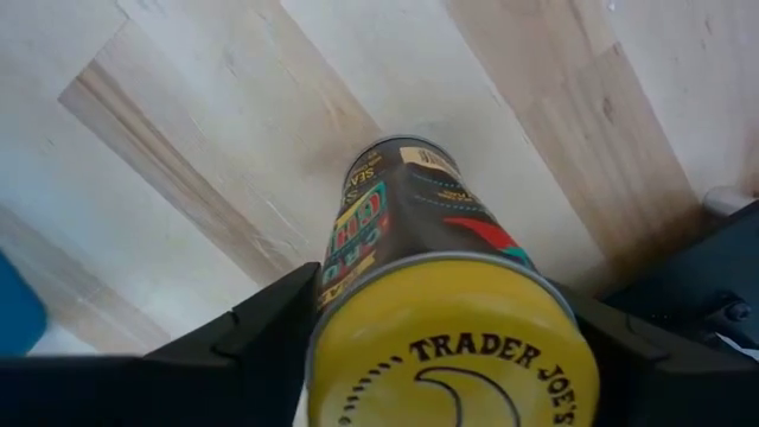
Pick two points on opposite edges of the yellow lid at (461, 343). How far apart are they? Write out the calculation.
Actual span ≈ 4.3 cm
Edges: (316, 343), (585, 343)
Span in pixels = 585 − 316 = 269 px
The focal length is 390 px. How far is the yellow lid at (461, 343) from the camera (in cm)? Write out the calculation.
Depth = focal length × actual span / span in pixels = 390 × 4.3 / 269 = 6.2 cm
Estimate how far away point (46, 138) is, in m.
0.148
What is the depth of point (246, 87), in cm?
14.2
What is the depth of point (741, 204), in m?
0.152
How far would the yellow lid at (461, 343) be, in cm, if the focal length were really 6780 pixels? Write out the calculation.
Depth = focal length × actual span / span in pixels = 6780 × 4.3 / 269 = 108.4 cm
